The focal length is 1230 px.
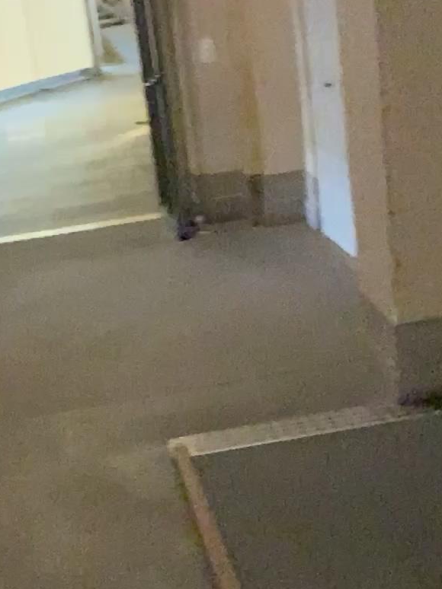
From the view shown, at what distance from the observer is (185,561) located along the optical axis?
392 centimetres

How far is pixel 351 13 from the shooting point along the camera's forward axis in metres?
4.69

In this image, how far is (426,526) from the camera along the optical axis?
3.70 m

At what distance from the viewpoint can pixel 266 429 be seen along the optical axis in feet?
15.6

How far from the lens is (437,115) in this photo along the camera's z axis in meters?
4.63

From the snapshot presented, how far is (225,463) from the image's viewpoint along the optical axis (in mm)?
4407

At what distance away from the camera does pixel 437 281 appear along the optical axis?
4873 mm
